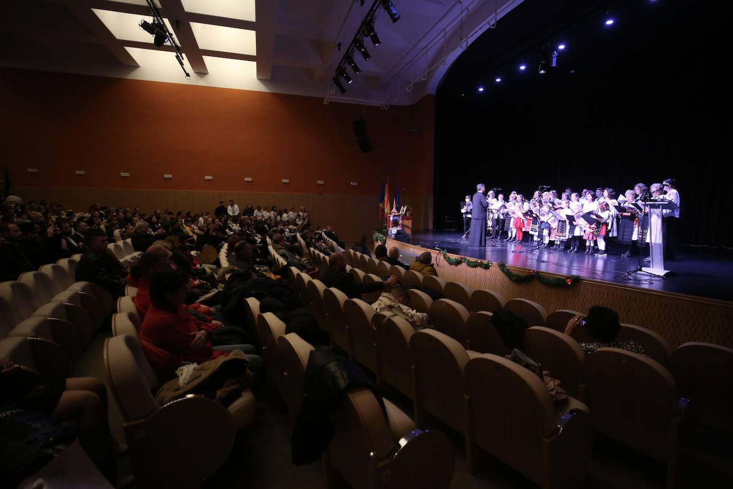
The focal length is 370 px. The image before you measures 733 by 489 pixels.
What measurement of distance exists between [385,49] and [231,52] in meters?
4.92

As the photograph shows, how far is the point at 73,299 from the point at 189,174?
38.2ft

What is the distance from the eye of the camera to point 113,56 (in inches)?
497

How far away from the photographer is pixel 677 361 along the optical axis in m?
2.20

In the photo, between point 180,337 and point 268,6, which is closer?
point 180,337

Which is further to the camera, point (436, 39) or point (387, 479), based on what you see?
point (436, 39)

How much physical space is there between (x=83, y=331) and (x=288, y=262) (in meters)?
2.44

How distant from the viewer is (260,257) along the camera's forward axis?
6.61m

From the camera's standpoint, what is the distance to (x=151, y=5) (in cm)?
834

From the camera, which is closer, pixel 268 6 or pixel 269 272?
pixel 269 272

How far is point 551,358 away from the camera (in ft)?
7.32

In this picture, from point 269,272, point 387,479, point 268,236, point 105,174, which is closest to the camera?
point 387,479

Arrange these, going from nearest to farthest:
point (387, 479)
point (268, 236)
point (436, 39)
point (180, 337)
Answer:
point (387, 479), point (180, 337), point (268, 236), point (436, 39)

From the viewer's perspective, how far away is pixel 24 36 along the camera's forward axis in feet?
35.4

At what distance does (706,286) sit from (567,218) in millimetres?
4104

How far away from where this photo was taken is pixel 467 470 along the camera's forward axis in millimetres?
1958

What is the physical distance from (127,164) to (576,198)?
47.3 feet

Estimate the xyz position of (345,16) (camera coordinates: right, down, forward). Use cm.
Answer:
(-54, -581, 937)

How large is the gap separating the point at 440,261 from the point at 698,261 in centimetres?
452

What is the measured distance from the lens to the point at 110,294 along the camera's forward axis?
394cm

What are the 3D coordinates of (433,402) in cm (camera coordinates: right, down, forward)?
(40, 94, 218)

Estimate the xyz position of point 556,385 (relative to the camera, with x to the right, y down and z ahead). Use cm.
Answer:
(98, 73, 190)

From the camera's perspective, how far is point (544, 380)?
1897 mm
